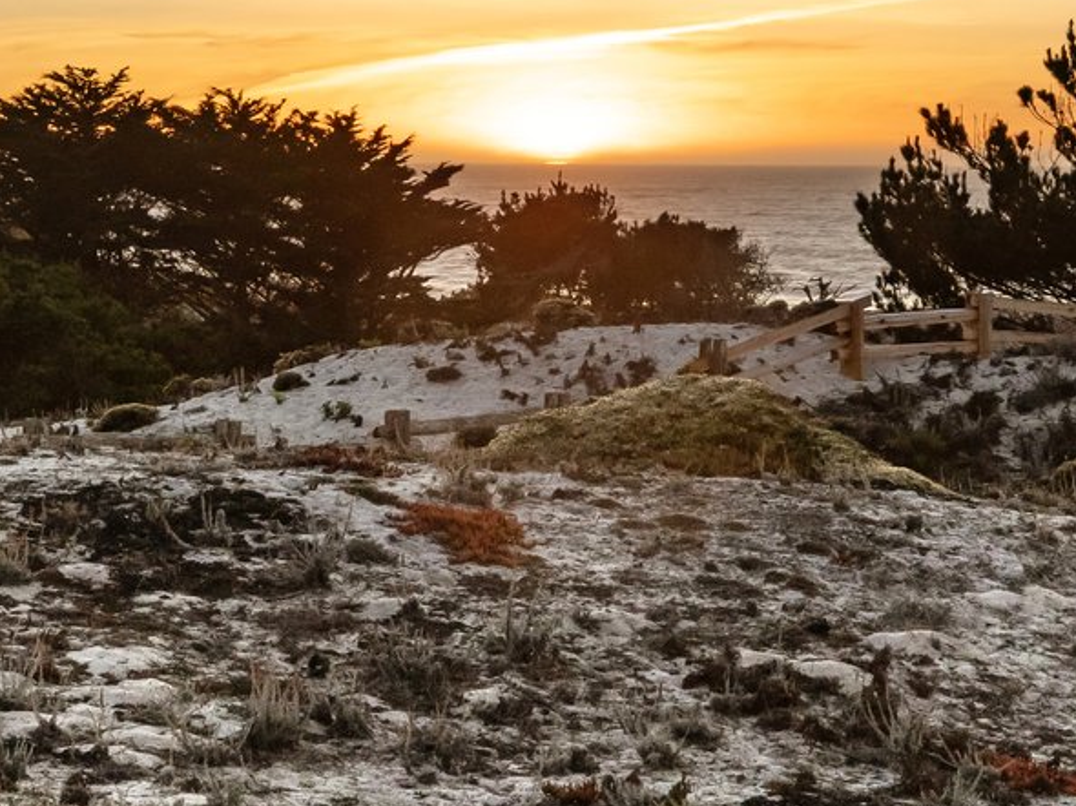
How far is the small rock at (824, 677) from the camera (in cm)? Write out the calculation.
Edges: (790, 660), (863, 691)
True size ≈ 35.3 cm
Size in pixels = √((863 − 790)² + (691 − 660)²) = 79 px
Focal length ≈ 1790 px
Distance from the camera = focal length × true size / size in pixels = 1790 × 35.3 / 79 = 799.8 cm
